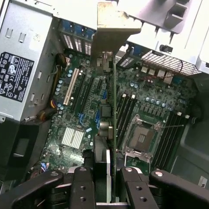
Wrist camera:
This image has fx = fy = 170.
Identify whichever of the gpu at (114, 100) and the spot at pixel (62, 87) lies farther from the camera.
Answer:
Of the gpu at (114, 100) and the spot at pixel (62, 87), the one with the larger depth is the spot at pixel (62, 87).
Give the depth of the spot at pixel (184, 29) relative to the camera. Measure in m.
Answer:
The depth of the spot at pixel (184, 29) is 0.437 m.
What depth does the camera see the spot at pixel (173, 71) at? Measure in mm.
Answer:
The distance between the lens and the spot at pixel (173, 71) is 379 mm.
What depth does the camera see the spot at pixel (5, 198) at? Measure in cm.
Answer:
Looking through the camera, the spot at pixel (5, 198) is about 7.5 cm away.
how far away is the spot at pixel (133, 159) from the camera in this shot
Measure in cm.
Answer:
The depth of the spot at pixel (133, 159) is 41.4 cm.
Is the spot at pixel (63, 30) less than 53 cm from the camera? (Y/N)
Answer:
Y
